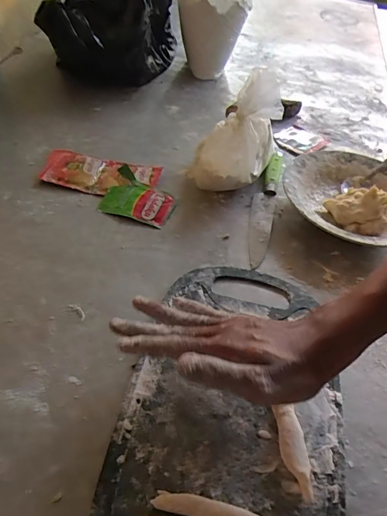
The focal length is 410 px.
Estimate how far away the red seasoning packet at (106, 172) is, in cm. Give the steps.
Opposite edges: (44, 165), (157, 185)
True size parallel to the image plane ≈ 16.1 cm
Size in pixels = sqrt((157 - 44)^2 + (185 - 165)^2) = 115 px
Depth = focal length * true size / size in pixels = 410 * 16.1 / 115 = 57.4 cm
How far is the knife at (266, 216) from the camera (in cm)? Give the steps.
Opposite edges: (274, 152), (252, 270)
True size parallel to the image plane ≈ 16.5 cm
Size in pixels = sqrt((274 - 252)^2 + (270 - 152)^2) = 120 px
Depth = focal length * true size / size in pixels = 410 * 16.5 / 120 = 56.4 cm
